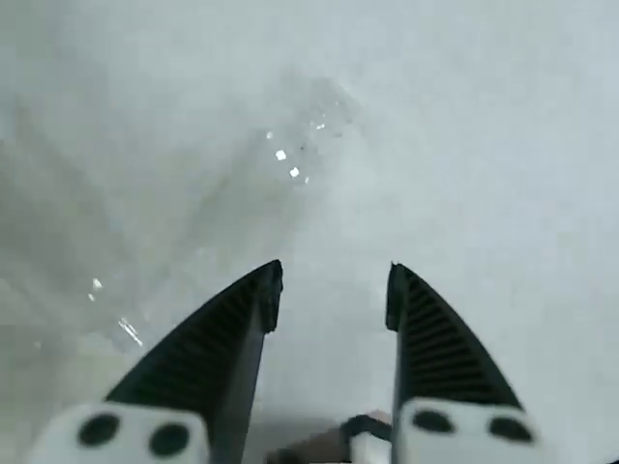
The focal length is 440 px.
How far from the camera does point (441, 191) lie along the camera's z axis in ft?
0.602

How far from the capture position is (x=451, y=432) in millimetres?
72

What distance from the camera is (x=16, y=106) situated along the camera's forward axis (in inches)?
7.02

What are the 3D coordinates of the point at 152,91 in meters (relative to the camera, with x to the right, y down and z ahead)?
(-0.059, -0.053, 0.173)

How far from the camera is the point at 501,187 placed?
0.181m

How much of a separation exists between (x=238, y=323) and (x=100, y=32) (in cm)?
12.8

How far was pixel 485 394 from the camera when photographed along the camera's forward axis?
83mm

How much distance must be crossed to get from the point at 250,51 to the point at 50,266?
138mm

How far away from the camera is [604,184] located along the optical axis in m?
0.178

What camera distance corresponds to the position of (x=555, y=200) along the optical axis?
0.597 ft

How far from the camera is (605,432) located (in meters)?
0.233

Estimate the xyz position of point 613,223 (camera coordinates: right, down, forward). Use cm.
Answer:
(13.0, -0.1, 18.5)

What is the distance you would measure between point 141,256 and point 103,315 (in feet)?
0.134

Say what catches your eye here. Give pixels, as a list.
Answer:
- blurred clear bottle (242,213)

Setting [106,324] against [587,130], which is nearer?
[587,130]

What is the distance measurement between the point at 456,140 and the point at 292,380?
0.472ft
